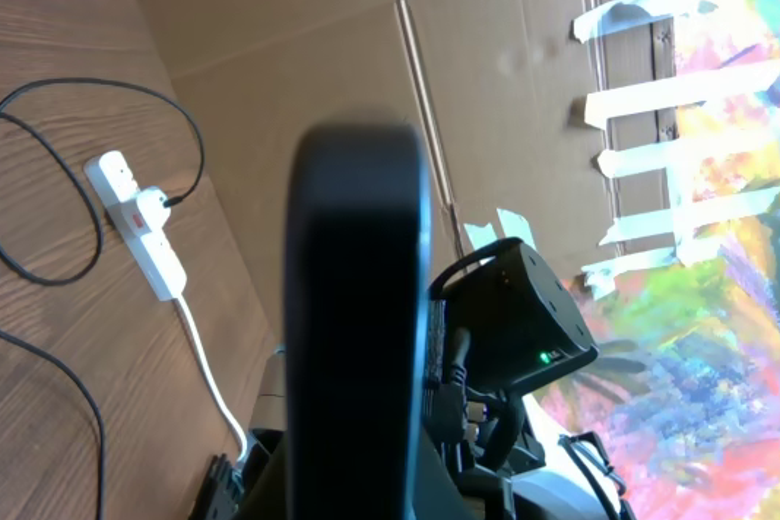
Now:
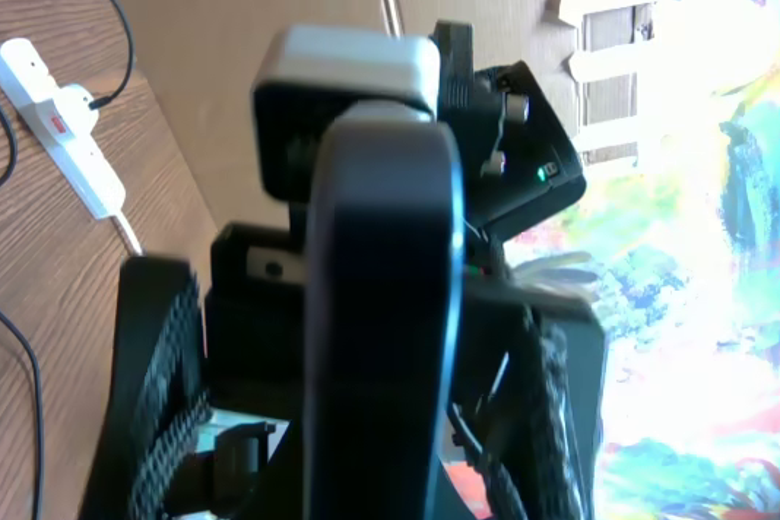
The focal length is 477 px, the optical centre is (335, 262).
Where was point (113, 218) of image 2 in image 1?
[174, 300]
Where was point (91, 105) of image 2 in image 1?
[165, 204]
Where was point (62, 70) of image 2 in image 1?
[142, 174]
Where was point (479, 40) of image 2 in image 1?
[510, 141]
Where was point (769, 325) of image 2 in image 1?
out of view
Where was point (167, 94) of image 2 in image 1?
[226, 190]
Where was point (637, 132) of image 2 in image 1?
[673, 223]
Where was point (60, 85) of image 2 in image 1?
[141, 187]
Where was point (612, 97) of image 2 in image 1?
[644, 191]
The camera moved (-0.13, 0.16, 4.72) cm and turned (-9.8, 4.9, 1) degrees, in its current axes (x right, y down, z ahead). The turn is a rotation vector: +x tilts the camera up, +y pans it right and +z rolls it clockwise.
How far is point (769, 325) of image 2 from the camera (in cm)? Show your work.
Same point in image 1: out of view, so can't triangulate
Depth ≈ 120.8 cm
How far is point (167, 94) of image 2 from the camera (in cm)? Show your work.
Same point in image 1: (226, 190)
Lens distortion: small
With the camera's turn undone = (226, 190) rotated by (9.8, -4.9, -1) degrees = (174, 103)
Disparity in y = 103 - 94 = 9 px, too small to triangulate
Depth ≈ 85.1 cm
